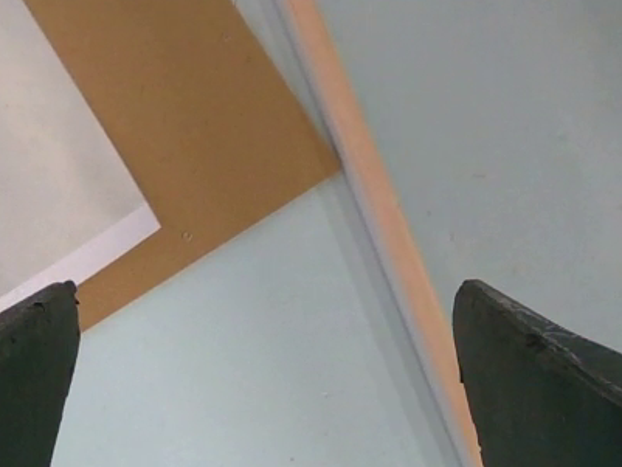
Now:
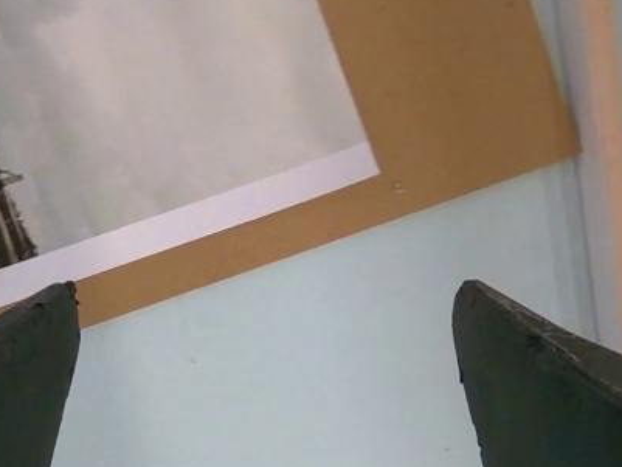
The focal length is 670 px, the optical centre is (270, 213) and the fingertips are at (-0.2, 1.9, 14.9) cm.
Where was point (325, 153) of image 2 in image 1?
[113, 221]
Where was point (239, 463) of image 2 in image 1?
out of view
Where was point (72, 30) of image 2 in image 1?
out of view
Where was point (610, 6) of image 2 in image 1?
[331, 43]
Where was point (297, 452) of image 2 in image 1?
out of view
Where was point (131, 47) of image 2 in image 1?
out of view
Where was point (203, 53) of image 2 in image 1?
out of view
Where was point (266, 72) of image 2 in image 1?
[48, 165]
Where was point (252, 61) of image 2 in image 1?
[35, 158]
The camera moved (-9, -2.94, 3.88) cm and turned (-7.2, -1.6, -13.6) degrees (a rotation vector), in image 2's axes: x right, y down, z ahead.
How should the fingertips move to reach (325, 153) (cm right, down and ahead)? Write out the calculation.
Match in image 1: (113, 221)
Lens distortion: small
Without the rotation = (113, 221) rotated by (7.2, 1.6, 13.6) degrees = (144, 102)
Parallax in x = 144 − 325 = -181 px
Pixels from centre = 144 − 270 = -126 px
Depth = (focal length × move right − pixels from centre × move ahead) / parallax = (670 × (-9) − (-126) × 3.88) / (-181) = (-6030 − (-488.88)) / (-181) = -5541.12 / (-181) = 30.6 cm
Right of the camera = (x − centre x) × depth / focal length = (325 − 270) × 30.6 / 670 = 2.5 cm
Down from the camera = (y − centre y) × depth / focal length = (153 − 213) × 30.6 / 670 = -2.7 cm
Offset = (right, down, depth) − fingertips = (2.5, -2.7, 30.6) − (-0.2, 1.9, 14.9) = (2.7, -4.6, 15.7) cm
Between the fingers? no
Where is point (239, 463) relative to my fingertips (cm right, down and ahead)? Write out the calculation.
Match in image 1: out of view, so can't triangulate
Depth ≈ 31.3 cm
Right of the camera = (x − centre x) × depth / focal length = (239 − 270) × 31.3 / 670 = -1.4 cm
Down from the camera = (y − centre y) × depth / focal length = (463 − 213) × 31.3 / 670 = 11.7 cm
Offset = (right, down, depth) − fingertips = (-1.4, 11.7, 31.3) − (-0.2, 1.9, 14.9) = (-1.2, 9.8, 16.4) cm
Between the fingers? no
